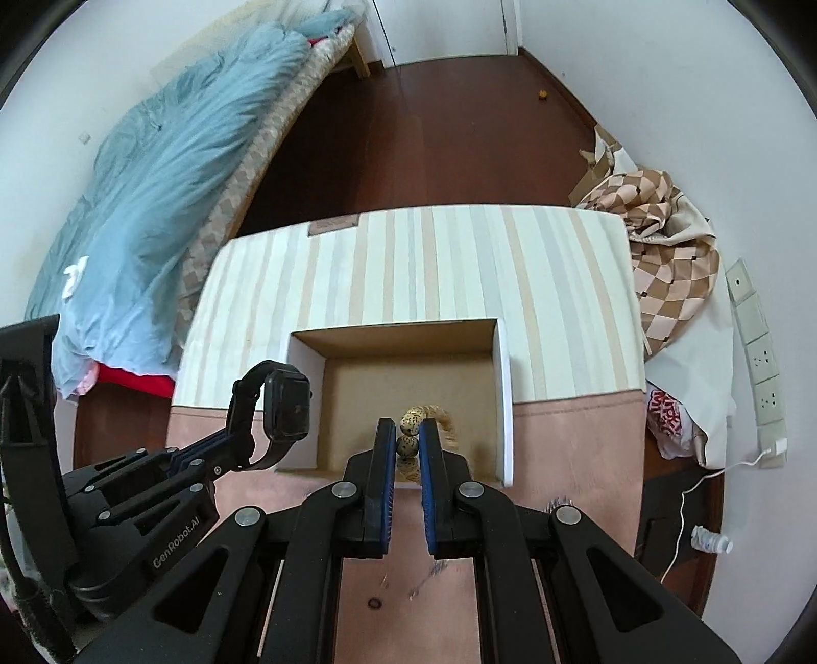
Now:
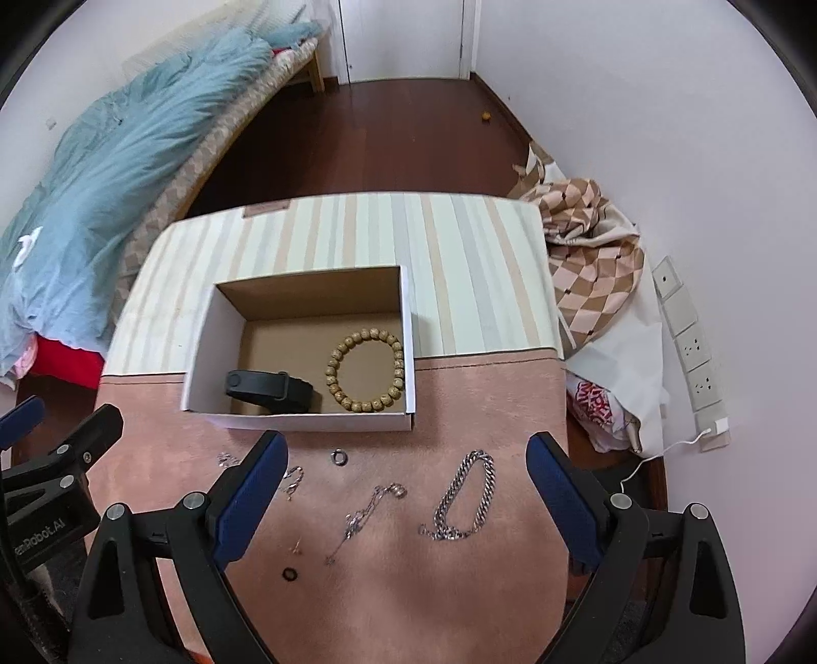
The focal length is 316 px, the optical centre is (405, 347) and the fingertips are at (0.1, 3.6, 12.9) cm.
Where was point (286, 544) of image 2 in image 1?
[374, 578]
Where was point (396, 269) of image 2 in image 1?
[492, 322]
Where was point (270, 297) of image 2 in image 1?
[353, 341]
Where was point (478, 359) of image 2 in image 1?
[568, 404]
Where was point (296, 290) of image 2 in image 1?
[382, 337]
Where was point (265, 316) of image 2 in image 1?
[346, 355]
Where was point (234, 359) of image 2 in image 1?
[318, 403]
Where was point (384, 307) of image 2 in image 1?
[475, 348]
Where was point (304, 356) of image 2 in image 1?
[393, 400]
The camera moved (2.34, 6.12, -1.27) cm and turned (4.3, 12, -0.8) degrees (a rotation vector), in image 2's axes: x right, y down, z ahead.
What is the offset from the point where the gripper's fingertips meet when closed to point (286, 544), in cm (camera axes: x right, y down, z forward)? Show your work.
In image 1: (374, 578)
Lens distortion: too large to triangulate
Depth ≈ 22.0 cm
Right of the camera ≈ -10.3 cm
Down from the camera ≈ 17.1 cm
From the fingertips = (right, down, depth) - fingertips = (-10.3, 17.1, 22.0) - (0.1, 3.6, 12.9) = (-10.4, 13.5, 9.1) cm
Between the fingers? no
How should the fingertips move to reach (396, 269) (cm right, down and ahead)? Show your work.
In image 1: (492, 322)
Lens distortion: small
Without the rotation = (492, 322) rotated by (-4.3, -12, 0.8) degrees = (424, 347)
Shift in y = 347 - 269 = 78 px
Pixels from centre = 347 - 347 = 0 px
Depth = (focal length × move down - pixels from centre × move ahead) / shift = (316 × 6.12 - 0 × (-1.27)) / 78 = (1933.92 - 0) / 78 = 1933.92 / 78 = 24.8 cm
Right of the camera = (x - centre x) × depth / focal length = (396 - 405) × 24.8 / 316 = -0.7 cm
Down from the camera = (y - centre y) × depth / focal length = (269 - 347) × 24.8 / 316 = -6.1 cm
From the fingertips = (right, down, depth) - fingertips = (-0.7, -6.1, 24.8) - (0.1, 3.6, 12.9) = (-0.8, -9.7, 11.9) cm
Between the fingers? no
